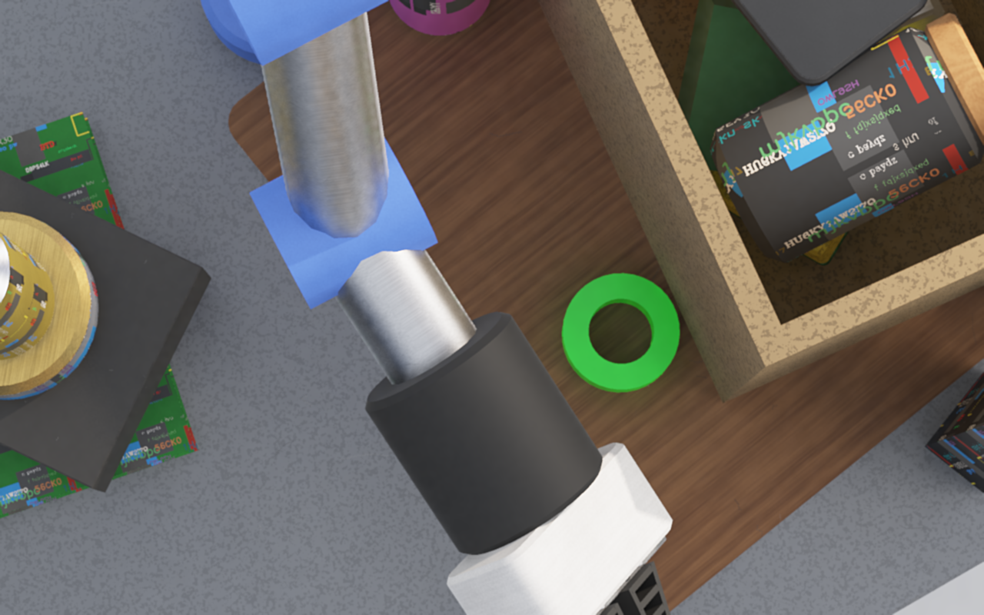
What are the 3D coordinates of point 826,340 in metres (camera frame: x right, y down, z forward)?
(0.140, 0.014, 1.214)

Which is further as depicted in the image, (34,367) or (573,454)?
(34,367)

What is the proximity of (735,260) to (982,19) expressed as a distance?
261mm

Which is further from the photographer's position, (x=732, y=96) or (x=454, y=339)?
(x=732, y=96)

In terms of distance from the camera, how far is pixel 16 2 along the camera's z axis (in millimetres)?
1445

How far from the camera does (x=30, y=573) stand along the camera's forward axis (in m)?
1.417

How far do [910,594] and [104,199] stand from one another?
1.438ft

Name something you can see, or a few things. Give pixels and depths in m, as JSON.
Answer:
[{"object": "jar", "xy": [856, 140], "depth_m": 1.255}]

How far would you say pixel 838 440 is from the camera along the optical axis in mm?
1422

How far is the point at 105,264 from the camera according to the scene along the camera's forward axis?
53.75 inches

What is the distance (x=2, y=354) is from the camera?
4.259 ft

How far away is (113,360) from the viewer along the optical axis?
53.57 inches

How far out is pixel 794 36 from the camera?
49.98 inches

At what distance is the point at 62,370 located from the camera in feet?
4.376

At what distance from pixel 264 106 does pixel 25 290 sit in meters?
0.234

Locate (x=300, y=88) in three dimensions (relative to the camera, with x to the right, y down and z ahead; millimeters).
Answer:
(-72, -82, 1088)

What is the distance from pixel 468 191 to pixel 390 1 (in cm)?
10.2

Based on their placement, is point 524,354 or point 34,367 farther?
point 34,367
